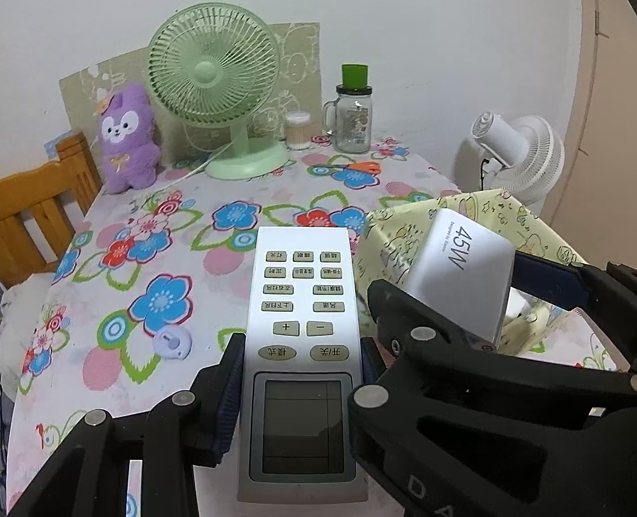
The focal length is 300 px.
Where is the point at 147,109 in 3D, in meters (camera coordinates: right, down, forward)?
(-0.339, -0.304, 0.484)

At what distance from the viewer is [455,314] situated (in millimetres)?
105

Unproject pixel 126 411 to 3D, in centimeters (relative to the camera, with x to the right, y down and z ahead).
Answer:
(-17.6, 14.3, 21.3)

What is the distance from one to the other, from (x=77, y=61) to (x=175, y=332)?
0.63 metres

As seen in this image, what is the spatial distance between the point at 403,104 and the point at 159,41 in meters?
0.60

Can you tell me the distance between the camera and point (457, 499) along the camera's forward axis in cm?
3.5

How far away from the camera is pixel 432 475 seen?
4.0 cm

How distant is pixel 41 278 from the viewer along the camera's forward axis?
1.377 feet

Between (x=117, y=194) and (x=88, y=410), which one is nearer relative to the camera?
(x=88, y=410)

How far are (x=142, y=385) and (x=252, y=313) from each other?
8.35 inches

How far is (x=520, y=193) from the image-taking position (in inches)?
26.08

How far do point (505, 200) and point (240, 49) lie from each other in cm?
40.3

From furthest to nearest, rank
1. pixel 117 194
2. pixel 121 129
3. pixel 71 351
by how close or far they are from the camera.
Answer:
1. pixel 117 194
2. pixel 121 129
3. pixel 71 351

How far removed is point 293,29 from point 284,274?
635 mm

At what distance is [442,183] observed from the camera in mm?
513

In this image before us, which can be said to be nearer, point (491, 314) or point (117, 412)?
point (491, 314)

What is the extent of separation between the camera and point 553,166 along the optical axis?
576mm

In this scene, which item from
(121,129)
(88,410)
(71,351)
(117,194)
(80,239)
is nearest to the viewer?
(88,410)

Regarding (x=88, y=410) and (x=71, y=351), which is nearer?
(x=88, y=410)

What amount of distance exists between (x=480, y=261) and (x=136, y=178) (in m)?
0.61

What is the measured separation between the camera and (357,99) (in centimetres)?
53.1

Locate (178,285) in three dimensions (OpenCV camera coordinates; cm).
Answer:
(-16.7, 3.3, 33.4)

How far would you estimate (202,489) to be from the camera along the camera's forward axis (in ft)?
0.56
